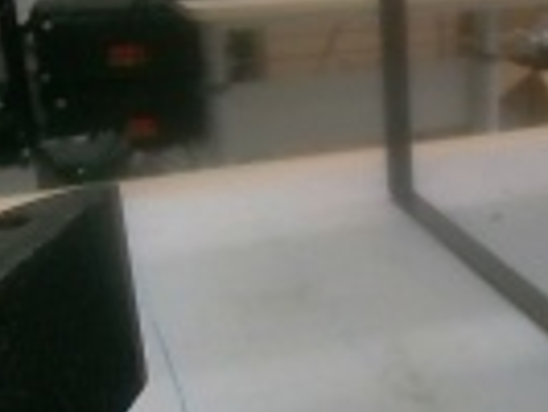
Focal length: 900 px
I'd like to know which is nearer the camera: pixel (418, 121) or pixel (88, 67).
pixel (418, 121)
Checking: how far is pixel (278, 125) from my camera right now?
1.83 m
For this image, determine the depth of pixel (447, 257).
0.33 m
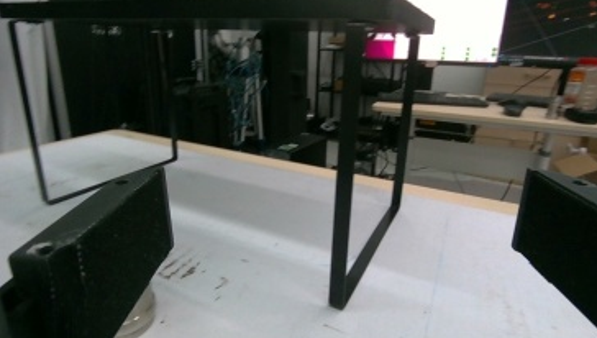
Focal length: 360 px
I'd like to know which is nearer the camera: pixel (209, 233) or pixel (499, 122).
pixel (209, 233)
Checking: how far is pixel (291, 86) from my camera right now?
2.53 m
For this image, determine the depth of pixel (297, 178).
0.52 m
